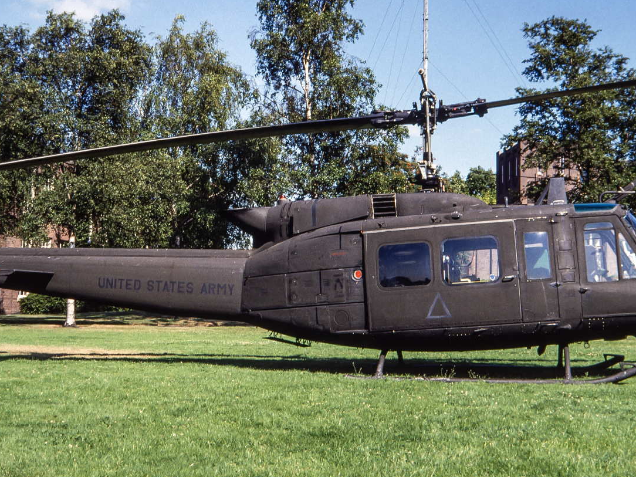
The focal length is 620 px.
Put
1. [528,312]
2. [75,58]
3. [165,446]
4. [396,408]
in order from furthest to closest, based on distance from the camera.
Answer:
[75,58], [528,312], [396,408], [165,446]

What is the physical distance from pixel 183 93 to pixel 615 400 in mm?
30191

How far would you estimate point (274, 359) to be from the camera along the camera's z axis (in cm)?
1440

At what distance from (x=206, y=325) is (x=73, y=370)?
76.6ft

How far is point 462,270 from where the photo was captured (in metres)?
10.7

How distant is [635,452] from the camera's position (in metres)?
6.16

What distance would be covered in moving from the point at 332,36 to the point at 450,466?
30.2 m

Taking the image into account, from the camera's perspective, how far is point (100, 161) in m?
29.3

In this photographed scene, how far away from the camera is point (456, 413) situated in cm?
769

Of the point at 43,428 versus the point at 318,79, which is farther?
the point at 318,79

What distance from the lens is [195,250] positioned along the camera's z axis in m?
12.9

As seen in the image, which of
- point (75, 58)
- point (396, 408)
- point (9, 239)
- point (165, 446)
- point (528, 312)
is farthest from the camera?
point (9, 239)

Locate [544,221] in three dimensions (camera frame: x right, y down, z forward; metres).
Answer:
(3.79, -0.29, 10.58)

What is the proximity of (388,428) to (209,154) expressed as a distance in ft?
88.7

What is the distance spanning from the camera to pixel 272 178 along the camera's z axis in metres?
31.8

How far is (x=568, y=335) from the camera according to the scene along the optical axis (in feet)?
34.2

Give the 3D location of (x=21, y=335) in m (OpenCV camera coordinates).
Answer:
(-11.52, 3.76, 23.36)

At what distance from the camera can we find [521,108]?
113ft

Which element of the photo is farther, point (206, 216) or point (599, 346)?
point (206, 216)

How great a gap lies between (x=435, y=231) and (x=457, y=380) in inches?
99.2

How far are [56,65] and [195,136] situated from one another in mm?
24168

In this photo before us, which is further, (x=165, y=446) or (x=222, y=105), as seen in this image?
(x=222, y=105)

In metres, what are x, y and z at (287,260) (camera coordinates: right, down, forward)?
(-0.59, 0.42, 11.69)
